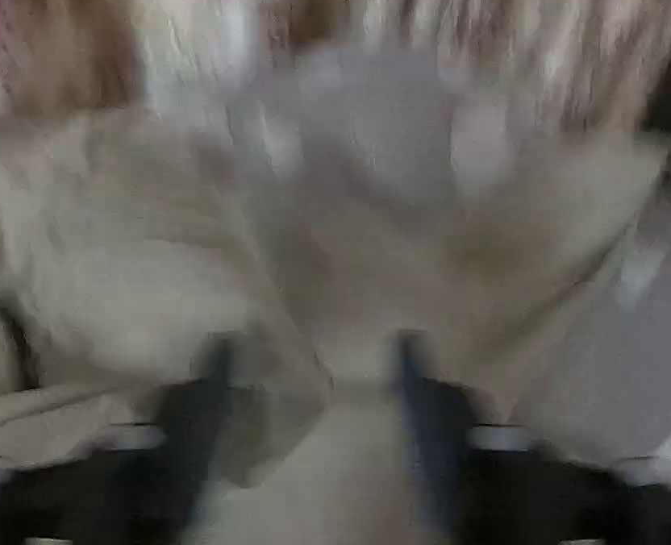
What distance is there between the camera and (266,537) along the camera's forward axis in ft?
0.70

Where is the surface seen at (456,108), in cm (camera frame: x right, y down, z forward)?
(11.8, -15.6, 45.1)

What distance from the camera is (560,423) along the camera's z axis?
0.920ft

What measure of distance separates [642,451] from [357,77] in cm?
40.7

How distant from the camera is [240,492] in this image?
0.724 ft

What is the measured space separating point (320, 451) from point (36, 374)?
0.549ft

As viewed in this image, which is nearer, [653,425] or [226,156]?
[653,425]

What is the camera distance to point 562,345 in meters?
0.31

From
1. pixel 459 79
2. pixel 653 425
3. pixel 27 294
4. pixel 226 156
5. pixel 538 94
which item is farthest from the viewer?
pixel 538 94

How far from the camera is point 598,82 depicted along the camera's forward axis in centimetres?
74.4

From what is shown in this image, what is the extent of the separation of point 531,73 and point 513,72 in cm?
3.4

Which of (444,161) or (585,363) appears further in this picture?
(444,161)

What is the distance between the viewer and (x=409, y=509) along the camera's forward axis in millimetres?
230

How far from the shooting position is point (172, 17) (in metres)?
0.43

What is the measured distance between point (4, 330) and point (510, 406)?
0.31 meters

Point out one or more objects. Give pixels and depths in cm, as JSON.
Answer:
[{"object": "garment", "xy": [278, 231], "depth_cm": 34.0}]

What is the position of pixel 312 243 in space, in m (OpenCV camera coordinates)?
(-0.015, -0.020, 0.337)

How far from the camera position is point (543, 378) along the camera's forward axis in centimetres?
29.7
